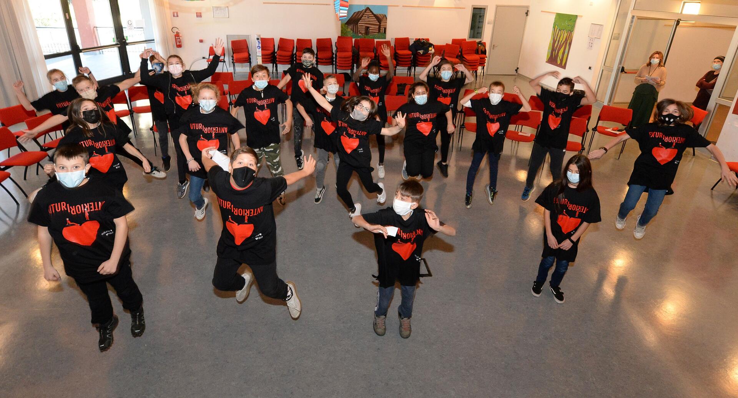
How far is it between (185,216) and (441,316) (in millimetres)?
3327

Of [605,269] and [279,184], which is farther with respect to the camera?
[605,269]

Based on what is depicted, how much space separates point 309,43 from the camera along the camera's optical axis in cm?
1293

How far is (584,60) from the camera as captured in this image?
11.6 metres

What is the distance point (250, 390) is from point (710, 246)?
5.28m

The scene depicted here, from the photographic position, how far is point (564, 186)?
11.8 feet

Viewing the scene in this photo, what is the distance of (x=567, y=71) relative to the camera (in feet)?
40.5

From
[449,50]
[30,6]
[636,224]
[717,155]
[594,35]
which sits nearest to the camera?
[717,155]

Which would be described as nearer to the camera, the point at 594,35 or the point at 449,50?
the point at 594,35

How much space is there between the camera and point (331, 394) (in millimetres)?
2998

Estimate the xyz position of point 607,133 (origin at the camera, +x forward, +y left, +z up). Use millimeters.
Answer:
(7180, -3993, 1096)

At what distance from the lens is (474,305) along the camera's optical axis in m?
3.91

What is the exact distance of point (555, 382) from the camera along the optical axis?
3.15 m

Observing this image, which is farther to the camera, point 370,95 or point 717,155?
point 370,95

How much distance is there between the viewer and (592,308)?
12.9 feet

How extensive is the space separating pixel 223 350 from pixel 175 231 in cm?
209

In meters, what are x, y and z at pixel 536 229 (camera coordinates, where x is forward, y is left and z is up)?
(5.22, -2.04, -0.38)

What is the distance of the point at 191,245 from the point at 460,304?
2903 mm

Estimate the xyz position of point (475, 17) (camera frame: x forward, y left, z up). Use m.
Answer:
(14.12, -3.51, 6.00)

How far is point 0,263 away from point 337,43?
34.7 feet

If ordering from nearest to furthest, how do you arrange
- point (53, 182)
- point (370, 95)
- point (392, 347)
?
point (53, 182)
point (392, 347)
point (370, 95)

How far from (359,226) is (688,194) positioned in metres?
5.88

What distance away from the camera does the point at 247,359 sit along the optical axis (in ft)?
10.7
